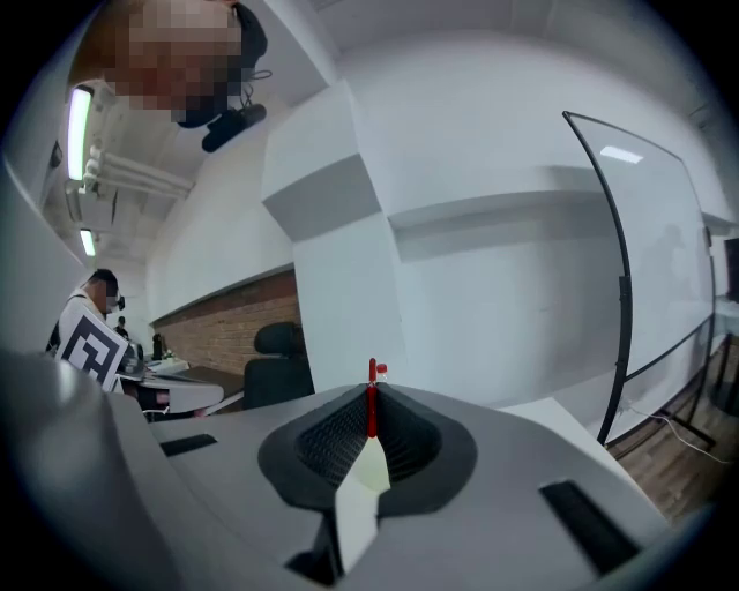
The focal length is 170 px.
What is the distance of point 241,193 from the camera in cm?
86.7

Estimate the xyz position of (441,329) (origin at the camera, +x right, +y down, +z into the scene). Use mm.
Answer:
(277, 136, 656)

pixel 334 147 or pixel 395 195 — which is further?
pixel 395 195

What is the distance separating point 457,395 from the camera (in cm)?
62.9

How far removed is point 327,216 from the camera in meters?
0.570

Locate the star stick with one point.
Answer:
(370, 408)

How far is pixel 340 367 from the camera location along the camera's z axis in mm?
602

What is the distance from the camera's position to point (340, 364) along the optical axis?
1.976 ft

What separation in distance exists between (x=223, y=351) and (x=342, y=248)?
137.7 cm

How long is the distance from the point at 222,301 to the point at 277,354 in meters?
0.726

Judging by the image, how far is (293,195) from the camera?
1.673 ft

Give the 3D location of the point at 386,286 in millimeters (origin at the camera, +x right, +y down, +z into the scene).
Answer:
(46, -26, 546)

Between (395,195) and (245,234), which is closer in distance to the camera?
(395,195)

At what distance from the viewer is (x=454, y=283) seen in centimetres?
64.0

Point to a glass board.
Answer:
[624, 290]

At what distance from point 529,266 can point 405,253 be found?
50.4 cm

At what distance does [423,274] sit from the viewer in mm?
676

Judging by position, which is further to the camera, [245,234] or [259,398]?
[245,234]

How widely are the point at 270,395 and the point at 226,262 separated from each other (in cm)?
82.3
